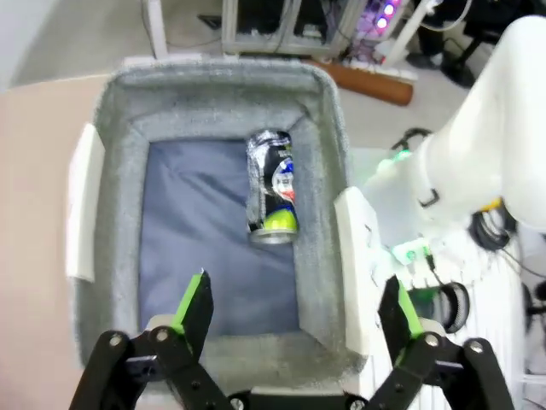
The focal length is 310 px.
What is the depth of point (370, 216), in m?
0.266
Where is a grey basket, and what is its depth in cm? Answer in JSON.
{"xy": [213, 81], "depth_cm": 28.7}
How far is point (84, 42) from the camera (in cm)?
144.4
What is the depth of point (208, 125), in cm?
33.8
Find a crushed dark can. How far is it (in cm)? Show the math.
Position in the image: (270, 192)
Edge pixels: (266, 130), (273, 243)
Size in the image = √((273 - 266)² + (243 - 130)²) = 113 px
True size ≈ 11.7 cm
Depth = focal length × true size / size in the image = 310 × 11.7 / 113 = 32.1 cm
